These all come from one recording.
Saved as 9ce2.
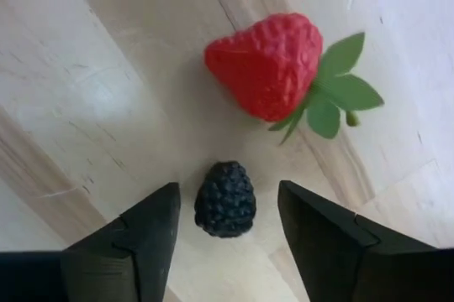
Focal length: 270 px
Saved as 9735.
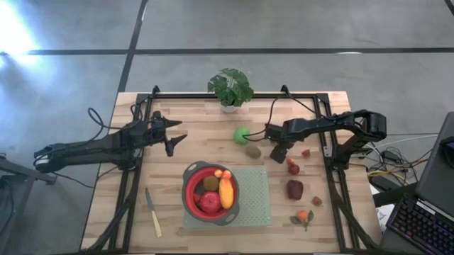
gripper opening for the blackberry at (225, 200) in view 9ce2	23 mm
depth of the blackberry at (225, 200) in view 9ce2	99 mm
